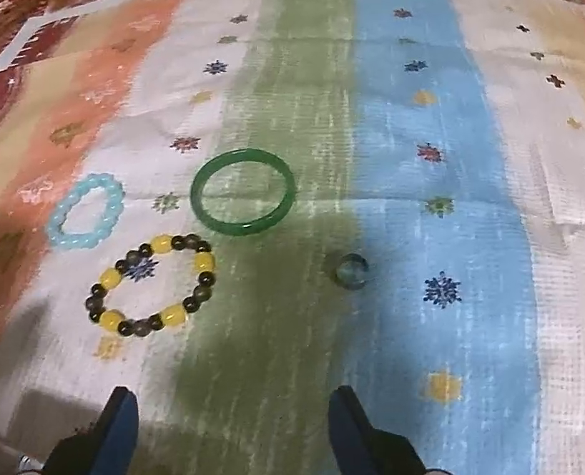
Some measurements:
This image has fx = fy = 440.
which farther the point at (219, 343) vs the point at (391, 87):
The point at (391, 87).
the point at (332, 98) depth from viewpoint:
36.0 cm.
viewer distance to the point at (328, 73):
38.3 cm.
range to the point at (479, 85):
35.7 cm.
